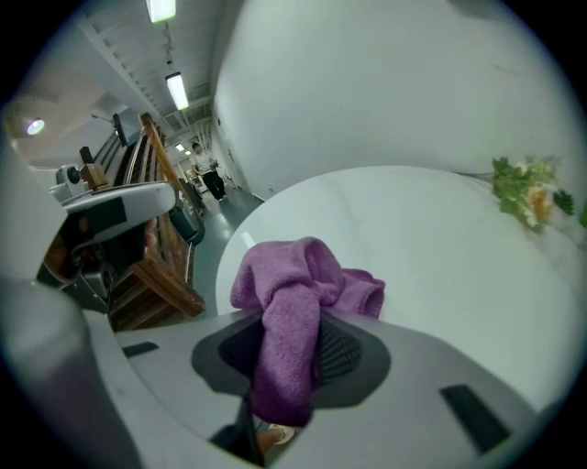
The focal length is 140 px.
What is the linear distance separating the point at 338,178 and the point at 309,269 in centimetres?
33.7

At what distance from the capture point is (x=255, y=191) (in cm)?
241.5

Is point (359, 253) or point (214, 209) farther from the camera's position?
point (214, 209)

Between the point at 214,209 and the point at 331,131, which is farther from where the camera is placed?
the point at 214,209

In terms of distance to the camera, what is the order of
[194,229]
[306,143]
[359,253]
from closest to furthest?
1. [359,253]
2. [306,143]
3. [194,229]

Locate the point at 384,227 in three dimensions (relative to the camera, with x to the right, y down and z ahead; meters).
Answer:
(0.128, -0.012, 0.178)

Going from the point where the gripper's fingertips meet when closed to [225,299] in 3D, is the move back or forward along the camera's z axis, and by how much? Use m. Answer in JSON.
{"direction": "forward", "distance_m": 0.042}

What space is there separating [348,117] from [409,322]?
2.286 ft

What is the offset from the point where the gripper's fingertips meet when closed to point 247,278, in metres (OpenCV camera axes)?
(-0.032, -0.018, 0.001)

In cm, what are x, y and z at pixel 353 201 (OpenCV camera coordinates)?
(11.2, -6.7, 25.1)

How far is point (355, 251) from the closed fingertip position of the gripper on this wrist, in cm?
10.5

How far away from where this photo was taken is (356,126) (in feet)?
1.50

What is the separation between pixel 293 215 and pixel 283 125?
94.0cm

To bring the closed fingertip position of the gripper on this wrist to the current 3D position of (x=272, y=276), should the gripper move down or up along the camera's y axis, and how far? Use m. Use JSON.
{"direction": "up", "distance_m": 0.025}

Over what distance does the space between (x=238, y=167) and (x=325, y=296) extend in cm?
325.5

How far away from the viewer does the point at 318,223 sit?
0.23 m

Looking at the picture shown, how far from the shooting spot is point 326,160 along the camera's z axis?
0.70 meters

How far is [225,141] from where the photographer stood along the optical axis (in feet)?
8.42

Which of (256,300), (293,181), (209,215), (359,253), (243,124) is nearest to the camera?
(256,300)

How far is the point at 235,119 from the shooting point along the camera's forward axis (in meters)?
1.51

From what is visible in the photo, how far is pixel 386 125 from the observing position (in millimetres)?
358

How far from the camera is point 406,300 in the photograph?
101mm

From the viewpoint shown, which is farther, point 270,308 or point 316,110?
point 316,110

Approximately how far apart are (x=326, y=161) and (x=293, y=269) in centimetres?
77.4

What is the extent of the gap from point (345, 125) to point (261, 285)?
699 millimetres

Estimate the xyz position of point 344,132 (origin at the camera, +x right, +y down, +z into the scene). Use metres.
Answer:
(0.221, -0.466, 0.519)

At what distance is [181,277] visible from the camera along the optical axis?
1.08 metres
